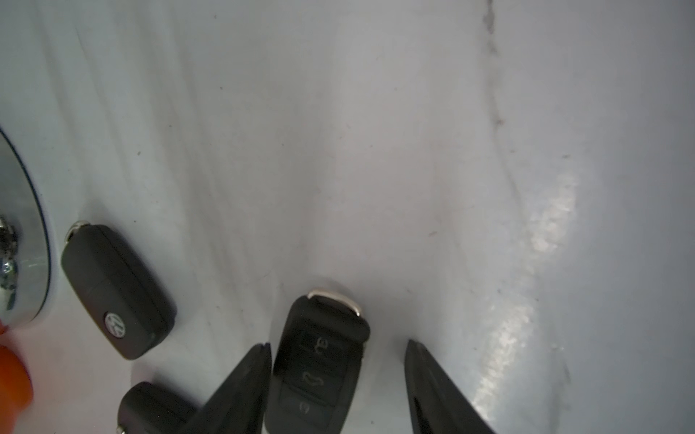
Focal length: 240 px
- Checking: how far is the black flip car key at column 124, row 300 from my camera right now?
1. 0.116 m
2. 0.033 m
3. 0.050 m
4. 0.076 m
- 1
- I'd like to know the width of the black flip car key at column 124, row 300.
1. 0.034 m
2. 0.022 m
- 1
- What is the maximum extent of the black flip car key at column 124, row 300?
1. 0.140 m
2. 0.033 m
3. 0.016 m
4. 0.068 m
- 4
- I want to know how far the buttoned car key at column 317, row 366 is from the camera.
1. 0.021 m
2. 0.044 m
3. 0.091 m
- 3
